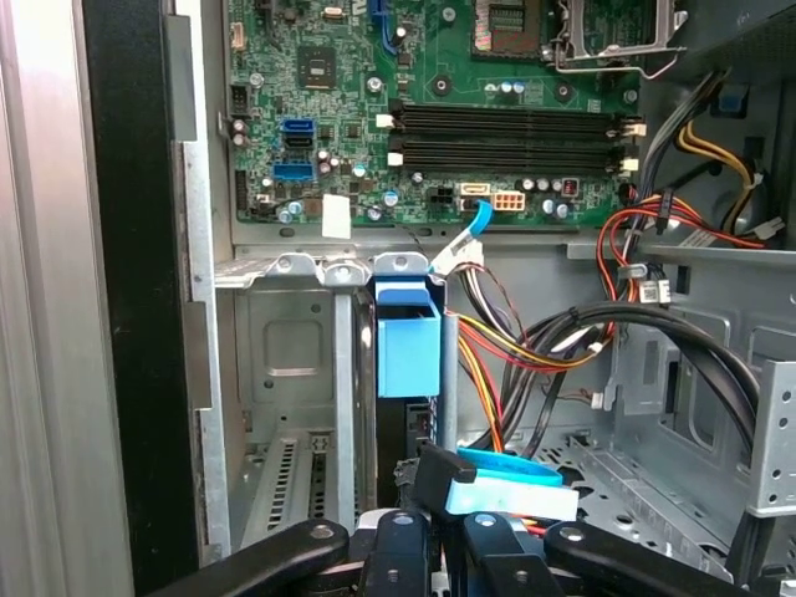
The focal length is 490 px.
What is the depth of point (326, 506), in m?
0.232
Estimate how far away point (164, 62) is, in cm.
12.6
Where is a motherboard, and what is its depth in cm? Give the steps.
Pixel: (418, 111)
Opposite edges: (229, 115), (632, 115)
Apparent size = 632 - 229 = 403 px
Actual size ≈ 24.1 cm
Distance = focal length · actual size / apparent size = 490 · 24.1 / 403 = 29.3 cm
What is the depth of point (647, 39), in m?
0.285
